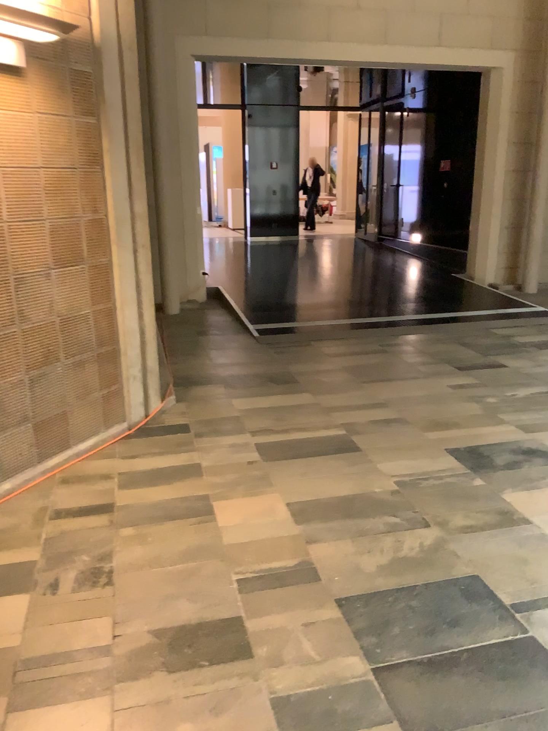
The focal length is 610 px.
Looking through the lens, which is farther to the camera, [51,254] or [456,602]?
[51,254]

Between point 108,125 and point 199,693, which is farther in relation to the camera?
point 108,125

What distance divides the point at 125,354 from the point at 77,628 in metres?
1.96

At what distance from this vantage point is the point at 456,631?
2.09m

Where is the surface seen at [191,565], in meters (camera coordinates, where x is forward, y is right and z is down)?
(2.47, -0.34, 0.82)

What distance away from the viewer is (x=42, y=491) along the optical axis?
10.1 feet

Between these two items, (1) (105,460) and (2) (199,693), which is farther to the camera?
(1) (105,460)

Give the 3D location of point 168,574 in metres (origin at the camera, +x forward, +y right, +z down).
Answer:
(2.42, -0.42, 0.84)

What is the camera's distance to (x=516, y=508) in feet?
9.36

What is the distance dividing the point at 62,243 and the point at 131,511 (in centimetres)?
143

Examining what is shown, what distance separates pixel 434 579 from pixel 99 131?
2.84 m

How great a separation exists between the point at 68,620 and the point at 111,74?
2.76m

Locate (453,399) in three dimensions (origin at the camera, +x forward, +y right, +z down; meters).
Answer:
(4.30, 1.26, 0.26)

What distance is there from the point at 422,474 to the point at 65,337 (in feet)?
6.73

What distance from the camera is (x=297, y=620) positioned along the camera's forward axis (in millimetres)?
2150

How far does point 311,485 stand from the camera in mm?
3121

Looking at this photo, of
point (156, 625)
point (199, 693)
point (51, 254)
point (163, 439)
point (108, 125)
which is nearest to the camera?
point (199, 693)

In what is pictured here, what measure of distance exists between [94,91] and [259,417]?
2162 millimetres

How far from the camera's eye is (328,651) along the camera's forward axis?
78.9 inches

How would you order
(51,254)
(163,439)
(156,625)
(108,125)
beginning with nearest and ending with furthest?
(156,625)
(51,254)
(108,125)
(163,439)

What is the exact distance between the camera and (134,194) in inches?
145

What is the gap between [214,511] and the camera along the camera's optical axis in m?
2.88

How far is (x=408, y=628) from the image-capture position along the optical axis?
2.10m
